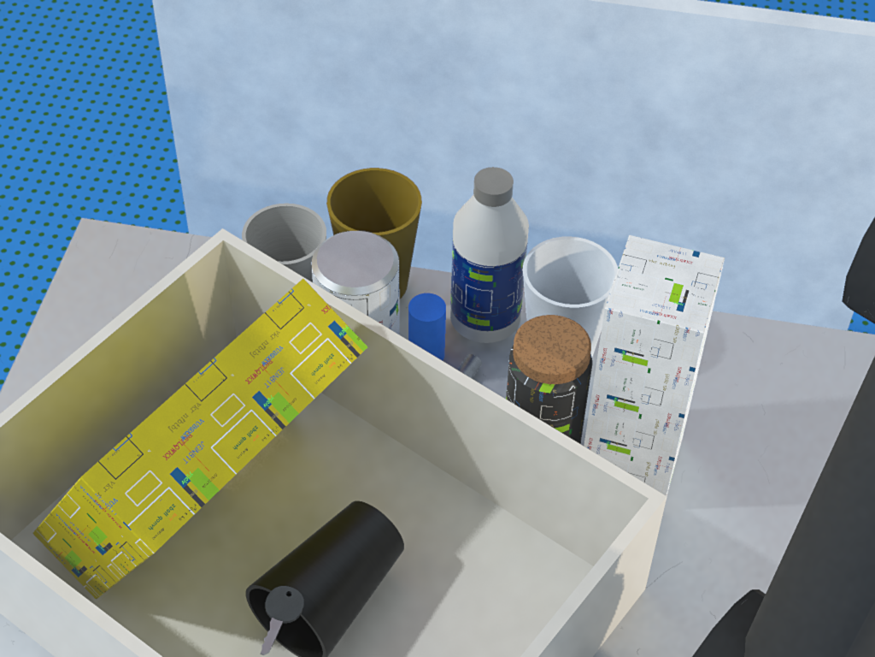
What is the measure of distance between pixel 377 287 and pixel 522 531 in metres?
0.21

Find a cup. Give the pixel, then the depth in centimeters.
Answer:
(569, 281), 122.5 centimeters

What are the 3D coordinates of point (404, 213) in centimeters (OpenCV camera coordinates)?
(-2.7, -9.5, 125.6)

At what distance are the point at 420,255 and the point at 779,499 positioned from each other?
0.63m

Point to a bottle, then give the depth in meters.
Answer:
(489, 260), 1.177 meters

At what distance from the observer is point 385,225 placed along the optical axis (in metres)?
1.28

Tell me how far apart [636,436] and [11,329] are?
1.50m

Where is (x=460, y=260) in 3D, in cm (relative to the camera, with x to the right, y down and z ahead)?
(1.8, -5.3, 119.3)

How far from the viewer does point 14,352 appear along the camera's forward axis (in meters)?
2.33

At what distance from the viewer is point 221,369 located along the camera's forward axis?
1008mm

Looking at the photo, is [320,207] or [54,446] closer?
[54,446]

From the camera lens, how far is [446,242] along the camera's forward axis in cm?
165.6

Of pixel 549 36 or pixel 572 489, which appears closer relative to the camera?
pixel 572 489

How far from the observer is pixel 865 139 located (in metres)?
1.44

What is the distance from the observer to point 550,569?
1.11m

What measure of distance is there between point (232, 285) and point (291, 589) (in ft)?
0.93

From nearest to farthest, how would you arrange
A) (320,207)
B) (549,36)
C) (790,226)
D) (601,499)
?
1. (601,499)
2. (549,36)
3. (790,226)
4. (320,207)

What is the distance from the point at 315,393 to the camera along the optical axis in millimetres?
1031

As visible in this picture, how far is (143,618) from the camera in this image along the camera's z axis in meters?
1.08
